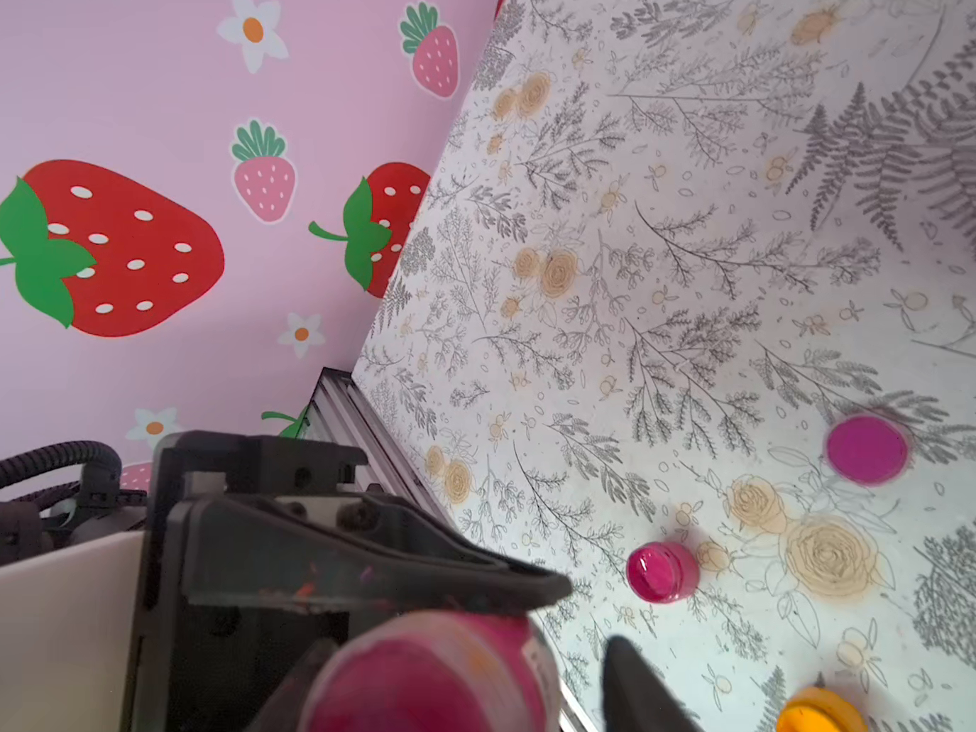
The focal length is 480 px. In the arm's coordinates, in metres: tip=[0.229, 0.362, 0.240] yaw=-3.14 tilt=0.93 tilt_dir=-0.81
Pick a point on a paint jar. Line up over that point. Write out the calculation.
Paint jar: pixel (819, 730)
Spot straight below the gripper: (761, 551)
Error right in the picture ≈ 0.024 m
Error up in the picture ≈ -0.072 m
Picture right, in the arm's axes = (cos(yaw), sin(yaw)) = (cos(-3.14), sin(-3.14)) = (-1.000, -0.002)
Picture up, in the arm's axes = (-sin(yaw), cos(yaw)) = (0.002, -1.000)
Move = error right · picture right + error up · picture up = 0.024 · (-1.000, -0.002) + (-0.072) · (0.002, -1.000) = (-0.024, 0.072) m
New position = tip + move = (0.229, 0.362) + (-0.024, 0.072) = (0.205, 0.434) m
Distance to move = √((-0.024)² + 0.072²) = 0.076 m
Lined up to begin with (within 0.02 m)? 0.076 ≥ 0.02, so no
